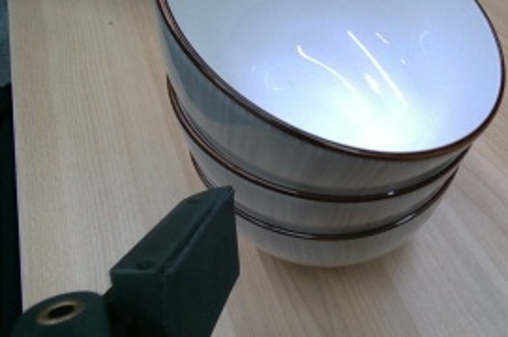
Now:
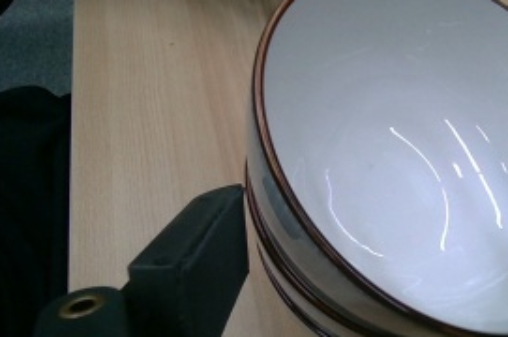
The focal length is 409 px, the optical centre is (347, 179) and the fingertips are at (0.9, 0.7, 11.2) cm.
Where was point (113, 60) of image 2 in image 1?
[52, 40]
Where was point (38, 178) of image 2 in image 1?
out of view
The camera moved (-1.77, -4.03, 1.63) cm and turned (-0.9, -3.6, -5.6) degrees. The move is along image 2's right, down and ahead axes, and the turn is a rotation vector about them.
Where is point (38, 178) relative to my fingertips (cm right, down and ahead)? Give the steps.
In image 1: out of view, so can't triangulate
Depth by eye ≈ 26.9 cm
Right of the camera ≈ -20.6 cm
Down from the camera ≈ 0.0 cm
Offset = (right, down, depth) − fingertips = (-20.6, 0.0, 26.9) − (0.9, 0.7, 11.2) = (-21.5, -0.7, 15.7) cm
Is that point where the fingertips would close? no
